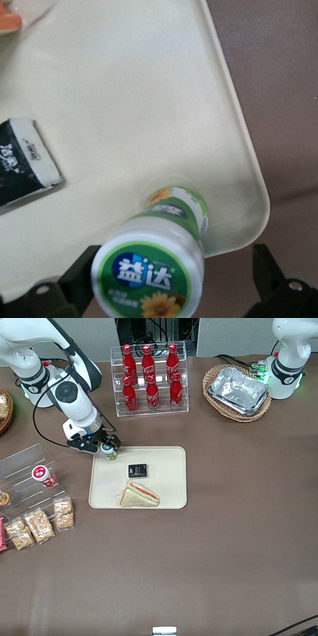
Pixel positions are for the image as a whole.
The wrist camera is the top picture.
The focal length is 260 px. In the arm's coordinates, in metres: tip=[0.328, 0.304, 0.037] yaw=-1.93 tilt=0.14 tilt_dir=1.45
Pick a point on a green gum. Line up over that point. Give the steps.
Green gum: pixel (155, 261)
Going straight down, the gripper lands at: (180, 246)
Gap right in the image ≈ -0.004 m
Gap up in the image ≈ 0.013 m (measured parallel to the ground, though from here the point appears below the landing spot)
Image right, in the arm's axes = (cos(yaw), sin(yaw)) = (cos(-1.93), sin(-1.93)) = (-0.352, -0.936)
Image up, in the arm's axes = (-sin(yaw), cos(yaw)) = (0.936, -0.352)
Move = gap right * image right + gap up * image up = -0.004 * (-0.352, -0.936) + 0.013 * (0.936, -0.352) = (0.014, -0.001) m
Goal = tip + move = (0.328, 0.304) + (0.014, -0.001) = (0.342, 0.303) m
Length of the move = sqrt(0.014^2 + (-0.001)^2) = 0.014 m
Lined up before moving (within 0.02 m)? 0.014 < 0.02, so yes
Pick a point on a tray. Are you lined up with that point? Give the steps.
Tray: pixel (147, 99)
Going straight down, the gripper lands at: (180, 246)
Gap right in the image ≈ -0.030 m
Gap up in the image ≈ 0.091 m
Image right, in the arm's axes = (cos(yaw), sin(yaw)) = (cos(-1.93), sin(-1.93)) = (-0.352, -0.936)
Image up, in the arm's axes = (-sin(yaw), cos(yaw)) = (0.936, -0.352)
Move = gap right * image right + gap up * image up = -0.030 * (-0.352, -0.936) + 0.091 * (0.936, -0.352) = (0.096, -0.004) m
Goal = tip + move = (0.328, 0.304) + (0.096, -0.004) = (0.424, 0.300) m
Length of the move = sqrt(0.096^2 + (-0.004)^2) = 0.096 m
Lined up (within 0.02 m)? 0.096 >= 0.02, so no
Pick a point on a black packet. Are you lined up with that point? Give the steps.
Black packet: pixel (10, 166)
Going straight down, the gripper lands at: (180, 246)
Gap right in the image ≈ -0.122 m
Gap up in the image ≈ 0.047 m
Image right, in the arm's axes = (cos(yaw), sin(yaw)) = (cos(-1.93), sin(-1.93)) = (-0.352, -0.936)
Image up, in the arm's axes = (-sin(yaw), cos(yaw)) = (0.936, -0.352)
Move = gap right * image right + gap up * image up = -0.122 * (-0.352, -0.936) + 0.047 * (0.936, -0.352) = (0.087, 0.098) m
Goal = tip + move = (0.328, 0.304) + (0.087, 0.098) = (0.415, 0.402) m
Length of the move = sqrt(0.087^2 + 0.098^2) = 0.131 m
Lined up (within 0.02 m)? 0.131 >= 0.02, so no
